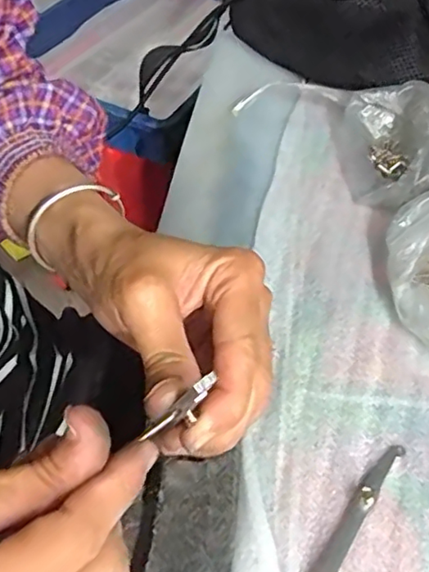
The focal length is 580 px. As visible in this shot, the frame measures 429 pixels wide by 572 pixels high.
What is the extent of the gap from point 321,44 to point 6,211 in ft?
1.102

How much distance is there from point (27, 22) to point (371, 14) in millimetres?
297

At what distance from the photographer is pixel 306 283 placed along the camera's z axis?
0.378m

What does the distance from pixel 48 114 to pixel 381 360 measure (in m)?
0.249

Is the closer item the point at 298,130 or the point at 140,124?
the point at 298,130

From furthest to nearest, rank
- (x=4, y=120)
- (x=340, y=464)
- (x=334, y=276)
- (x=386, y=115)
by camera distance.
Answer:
(x=386, y=115) → (x=334, y=276) → (x=4, y=120) → (x=340, y=464)

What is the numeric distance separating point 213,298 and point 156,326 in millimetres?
28

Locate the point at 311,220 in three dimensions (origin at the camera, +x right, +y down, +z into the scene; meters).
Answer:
(0.071, -0.048, 0.416)

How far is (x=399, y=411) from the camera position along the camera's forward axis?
0.326m

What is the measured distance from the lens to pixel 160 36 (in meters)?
0.978

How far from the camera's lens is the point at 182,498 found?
11.33 inches

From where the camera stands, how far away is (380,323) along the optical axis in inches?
14.12

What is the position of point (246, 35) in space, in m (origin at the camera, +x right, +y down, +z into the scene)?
(0.033, -0.254, 0.569)

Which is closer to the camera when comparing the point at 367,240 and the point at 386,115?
the point at 367,240

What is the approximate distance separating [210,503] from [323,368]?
0.336 ft

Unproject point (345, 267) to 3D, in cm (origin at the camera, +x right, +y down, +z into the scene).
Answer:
(8.8, -1.2, 38.3)

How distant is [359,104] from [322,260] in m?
0.152

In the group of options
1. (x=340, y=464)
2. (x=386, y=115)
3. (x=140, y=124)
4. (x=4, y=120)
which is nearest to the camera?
(x=340, y=464)

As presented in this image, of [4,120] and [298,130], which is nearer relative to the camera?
[4,120]

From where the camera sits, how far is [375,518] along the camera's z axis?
29.2 cm

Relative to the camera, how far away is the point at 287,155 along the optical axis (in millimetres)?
457

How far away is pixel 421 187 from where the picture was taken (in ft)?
1.365

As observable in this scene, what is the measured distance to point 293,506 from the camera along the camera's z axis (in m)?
0.299
